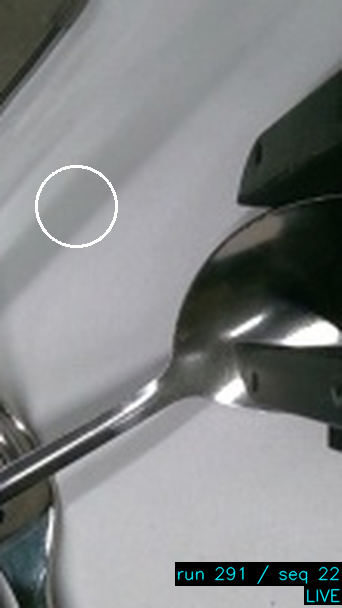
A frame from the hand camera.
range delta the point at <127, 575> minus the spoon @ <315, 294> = 2.1 inches.
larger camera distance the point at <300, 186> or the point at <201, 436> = The point at <201, 436>.
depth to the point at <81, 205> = 5.4 inches.
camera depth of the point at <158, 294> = 5.0 inches.
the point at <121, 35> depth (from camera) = 5.1 inches.
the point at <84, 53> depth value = 5.3 inches.
